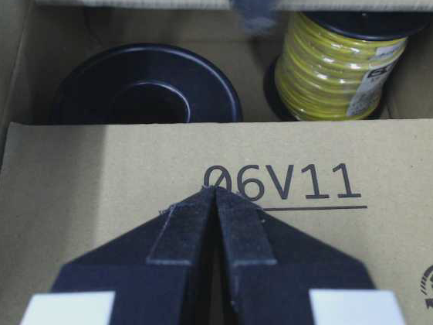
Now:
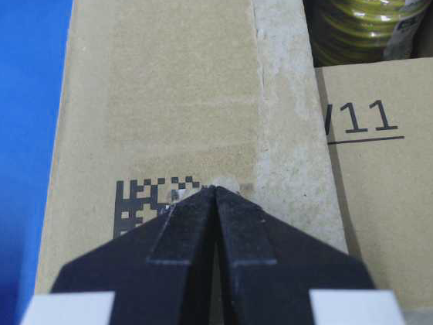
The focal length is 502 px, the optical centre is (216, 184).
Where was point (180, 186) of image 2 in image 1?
hidden
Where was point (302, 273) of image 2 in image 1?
on the gripper
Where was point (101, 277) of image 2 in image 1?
on the gripper
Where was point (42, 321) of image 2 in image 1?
on the gripper
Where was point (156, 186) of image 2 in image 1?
hidden
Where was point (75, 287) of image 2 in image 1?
on the gripper
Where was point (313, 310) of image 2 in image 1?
on the gripper
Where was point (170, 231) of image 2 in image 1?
on the gripper
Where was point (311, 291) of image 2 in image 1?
on the gripper
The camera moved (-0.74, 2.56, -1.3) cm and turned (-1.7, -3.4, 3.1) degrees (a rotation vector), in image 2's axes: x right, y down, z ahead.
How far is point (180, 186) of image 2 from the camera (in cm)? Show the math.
Match in image 1: hidden, so can't triangulate
Estimated depth ~ 17.3 cm
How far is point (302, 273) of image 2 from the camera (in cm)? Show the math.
Match in image 1: it moves with the camera, so can't triangulate
Estimated depth ~ 9.1 cm
